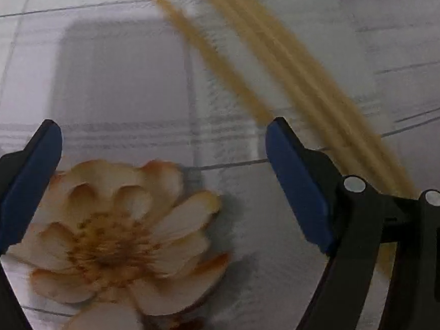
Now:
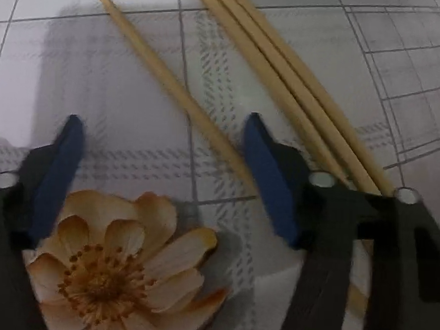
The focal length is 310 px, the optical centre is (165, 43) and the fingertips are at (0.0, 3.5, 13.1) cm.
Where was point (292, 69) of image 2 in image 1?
[288, 48]
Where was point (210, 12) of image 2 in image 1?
out of view
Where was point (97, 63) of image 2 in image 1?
[104, 47]
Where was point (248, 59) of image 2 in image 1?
[245, 39]
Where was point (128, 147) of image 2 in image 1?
[134, 119]
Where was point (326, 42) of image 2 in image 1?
[319, 22]
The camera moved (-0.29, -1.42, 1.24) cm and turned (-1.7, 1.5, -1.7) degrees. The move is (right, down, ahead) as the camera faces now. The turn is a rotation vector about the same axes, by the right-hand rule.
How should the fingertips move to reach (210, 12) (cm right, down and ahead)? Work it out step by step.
Match in image 1: out of view, so can't triangulate
Depth by eye ≈ 16.6 cm
Right of the camera = (x - centre x) × depth / focal length = (210 - 165) × 16.6 / 310 = 2.4 cm
Down from the camera = (y - centre y) × depth / focal length = (12 - 43) × 16.6 / 310 = -1.7 cm
From the fingertips = (right, down, depth) - fingertips = (2.4, -1.7, 16.6) - (0.0, 3.5, 13.1) = (2.4, -5.2, 3.5) cm
If I closed now, would that point be between the fingertips? no
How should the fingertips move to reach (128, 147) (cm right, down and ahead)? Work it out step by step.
Match in image 1: (134, 119)
Lens distortion: small
With the camera's turn undone = (134, 119) rotated by (1.7, -1.5, 1.7) degrees = (124, 108)
Shift in y = 108 - 147 = -39 px
Pixels from centre = 108 - 43 = 65 px
Depth = (focal length × move down - pixels from centre × move ahead) / shift = (310 × (-1.42) - 65 × 1.24) / (-39) = (-440.2 - 80.6) / (-39) = -520.8 / (-39) = 13.4 cm
Right of the camera ≈ -1.7 cm
Down from the camera ≈ 4.7 cm
From the fingertips = (right, down, depth) - fingertips = (-1.7, 4.7, 13.4) - (0.0, 3.5, 13.1) = (-1.7, 1.2, 0.3) cm
If I closed now, would that point be between the fingertips? maybe
